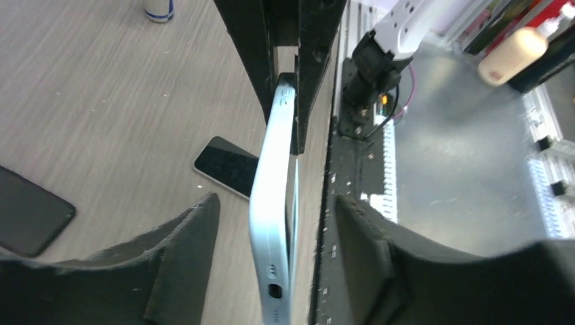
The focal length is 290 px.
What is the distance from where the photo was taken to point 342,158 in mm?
526

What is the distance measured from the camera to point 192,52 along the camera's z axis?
544 mm

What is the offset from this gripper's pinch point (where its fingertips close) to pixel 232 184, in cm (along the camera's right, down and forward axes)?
(-8.1, 1.4, 29.8)

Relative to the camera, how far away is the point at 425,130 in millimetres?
606

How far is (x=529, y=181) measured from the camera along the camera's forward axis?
24.40 inches

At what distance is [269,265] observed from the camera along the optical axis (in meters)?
0.101

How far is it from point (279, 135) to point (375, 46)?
0.404 meters

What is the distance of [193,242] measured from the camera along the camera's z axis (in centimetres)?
11.6

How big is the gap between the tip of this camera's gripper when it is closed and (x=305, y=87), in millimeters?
71

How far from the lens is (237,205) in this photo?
44.3 centimetres

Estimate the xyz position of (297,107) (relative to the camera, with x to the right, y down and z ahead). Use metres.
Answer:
(0.006, -0.036, 0.187)

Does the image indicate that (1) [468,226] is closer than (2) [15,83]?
No

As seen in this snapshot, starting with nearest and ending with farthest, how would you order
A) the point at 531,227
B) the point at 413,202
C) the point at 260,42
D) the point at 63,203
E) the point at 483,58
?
1. the point at 260,42
2. the point at 63,203
3. the point at 413,202
4. the point at 531,227
5. the point at 483,58

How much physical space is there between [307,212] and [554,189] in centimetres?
55.8

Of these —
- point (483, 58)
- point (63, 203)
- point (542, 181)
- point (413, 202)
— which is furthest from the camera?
point (483, 58)

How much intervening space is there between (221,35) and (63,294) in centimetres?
60.6

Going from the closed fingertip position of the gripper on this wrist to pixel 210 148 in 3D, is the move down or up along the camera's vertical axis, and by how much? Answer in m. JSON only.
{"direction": "up", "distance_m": 0.042}

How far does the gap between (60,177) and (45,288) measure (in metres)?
0.444

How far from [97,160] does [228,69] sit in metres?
0.269

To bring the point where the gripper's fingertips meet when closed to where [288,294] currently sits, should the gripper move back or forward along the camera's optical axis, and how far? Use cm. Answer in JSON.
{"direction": "back", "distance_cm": 3.8}

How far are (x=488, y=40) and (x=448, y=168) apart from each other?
1.286 ft

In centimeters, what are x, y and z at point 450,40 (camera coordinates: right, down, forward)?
(42.7, -32.1, 76.0)

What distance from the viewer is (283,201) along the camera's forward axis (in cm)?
9.8

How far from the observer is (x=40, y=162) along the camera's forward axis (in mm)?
398

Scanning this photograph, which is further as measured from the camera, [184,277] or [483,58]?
[483,58]

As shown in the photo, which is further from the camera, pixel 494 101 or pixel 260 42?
pixel 494 101

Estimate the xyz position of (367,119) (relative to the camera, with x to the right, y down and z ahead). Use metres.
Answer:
(0.154, -0.085, 0.565)
